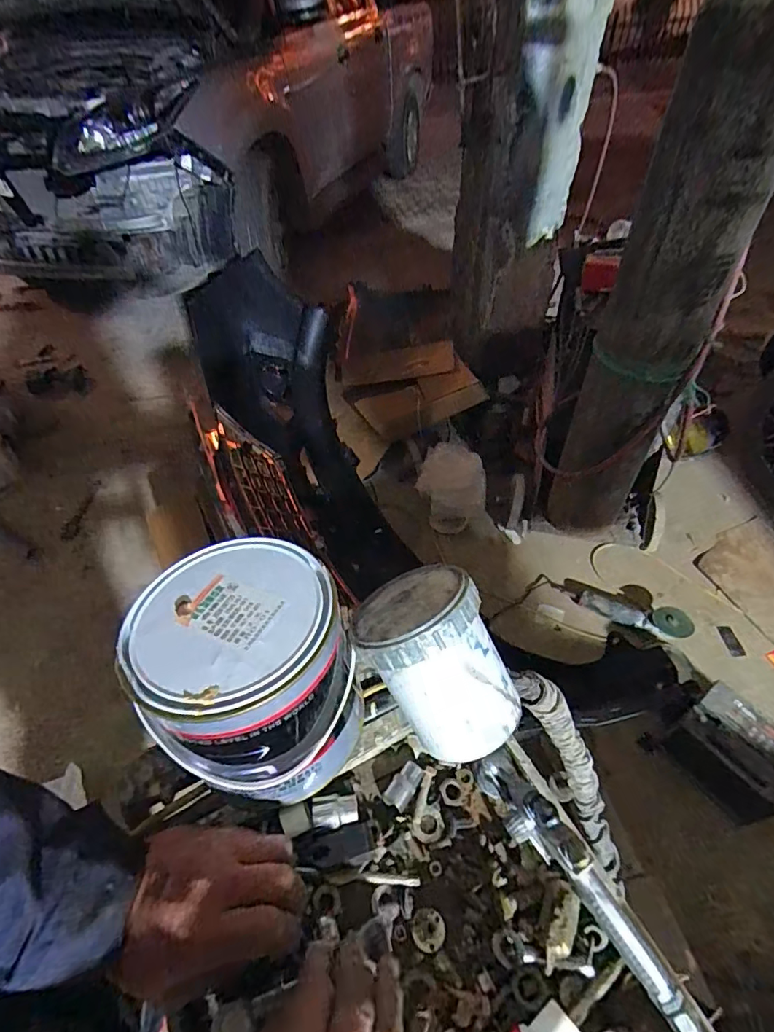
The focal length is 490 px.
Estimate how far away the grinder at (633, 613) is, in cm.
146.9
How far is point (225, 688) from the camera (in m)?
0.33
